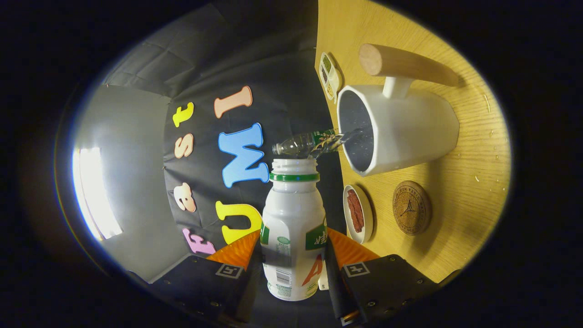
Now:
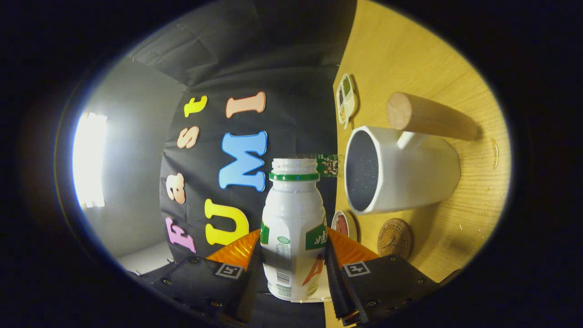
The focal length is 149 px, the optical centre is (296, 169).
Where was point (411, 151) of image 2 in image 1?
[401, 100]
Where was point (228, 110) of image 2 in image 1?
[217, 111]
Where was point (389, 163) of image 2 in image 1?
[381, 116]
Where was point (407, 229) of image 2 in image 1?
[421, 191]
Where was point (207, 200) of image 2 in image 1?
[217, 202]
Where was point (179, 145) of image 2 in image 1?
[177, 155]
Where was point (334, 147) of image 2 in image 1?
[329, 124]
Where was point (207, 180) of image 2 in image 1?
[212, 183]
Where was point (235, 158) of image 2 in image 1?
[234, 155]
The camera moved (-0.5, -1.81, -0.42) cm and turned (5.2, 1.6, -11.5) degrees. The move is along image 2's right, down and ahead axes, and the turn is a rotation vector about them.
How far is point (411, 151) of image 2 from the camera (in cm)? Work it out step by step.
Same point in image 1: (401, 100)
Lens distortion: too large to triangulate
Depth by eye ≈ 8.9 cm
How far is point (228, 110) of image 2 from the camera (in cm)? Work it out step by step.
Same point in image 1: (217, 111)
Lens distortion: too large to triangulate
Depth by eye ≈ 84.9 cm
